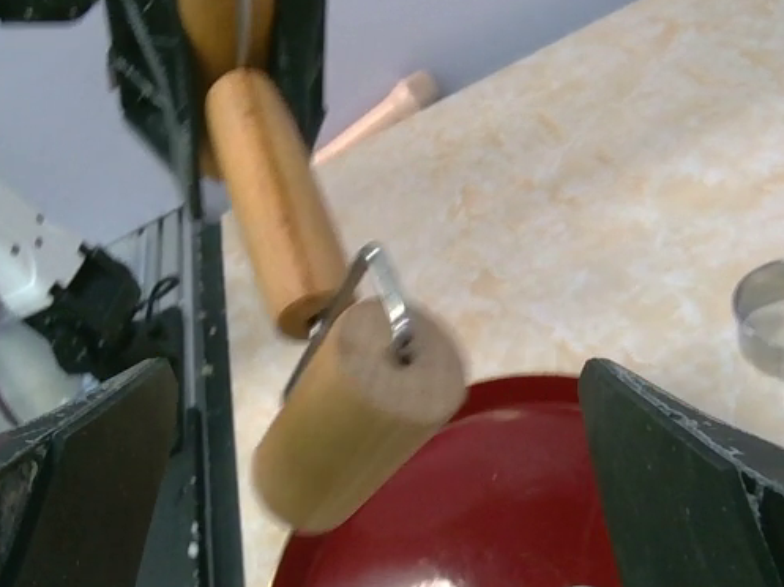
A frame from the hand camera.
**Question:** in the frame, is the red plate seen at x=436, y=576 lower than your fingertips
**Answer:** yes

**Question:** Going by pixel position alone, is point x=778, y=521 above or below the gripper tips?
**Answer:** below

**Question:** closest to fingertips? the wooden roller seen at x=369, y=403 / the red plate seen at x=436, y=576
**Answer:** the wooden roller

